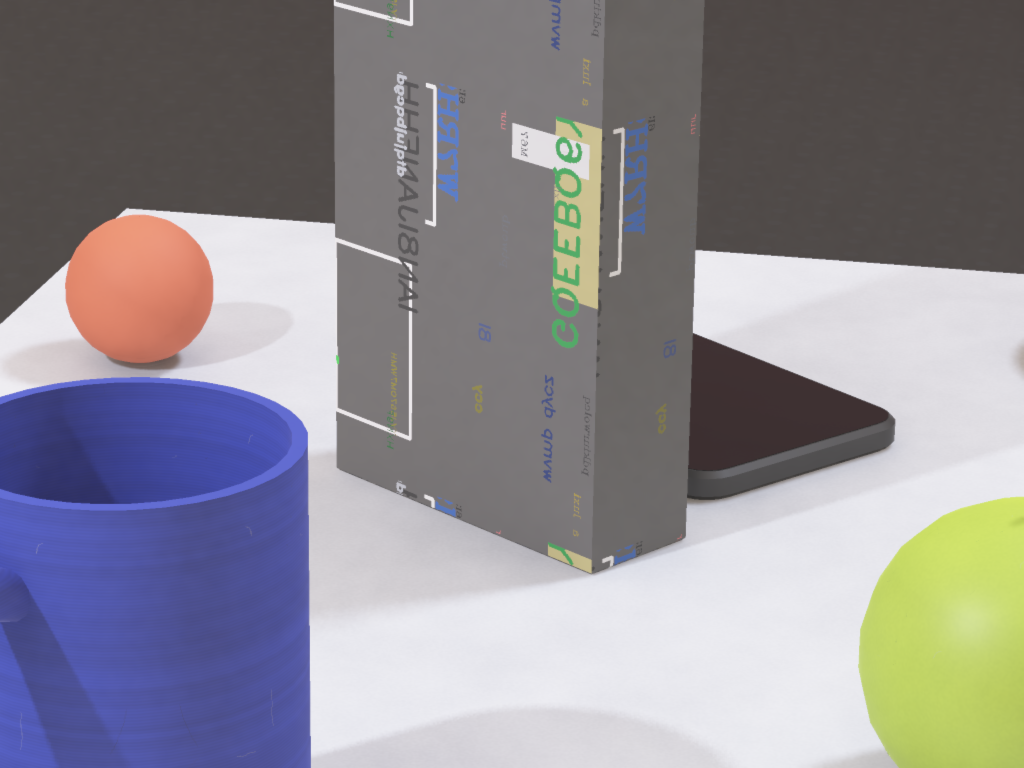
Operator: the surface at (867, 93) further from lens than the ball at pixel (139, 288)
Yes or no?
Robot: Yes
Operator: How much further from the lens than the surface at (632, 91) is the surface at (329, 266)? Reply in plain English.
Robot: From the camera, the surface at (329, 266) is more distant than the surface at (632, 91) by 10.4 inches.
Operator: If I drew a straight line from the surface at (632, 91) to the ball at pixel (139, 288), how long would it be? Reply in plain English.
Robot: As the crow flies, the surface at (632, 91) to the ball at pixel (139, 288) is 8.1 inches.
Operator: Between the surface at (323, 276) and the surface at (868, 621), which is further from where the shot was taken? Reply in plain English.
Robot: Between the surface at (868, 621) and the surface at (323, 276), the more distant from the lens is the surface at (323, 276).
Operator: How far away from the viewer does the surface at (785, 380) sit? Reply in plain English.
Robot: The surface at (785, 380) has a depth from the camera of 35.2 inches.
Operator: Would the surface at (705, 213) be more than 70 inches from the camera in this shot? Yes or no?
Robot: Yes
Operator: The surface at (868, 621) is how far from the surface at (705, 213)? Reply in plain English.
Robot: A string stretched from the surface at (705, 213) to the surface at (868, 621) would measure 101.6 inches.
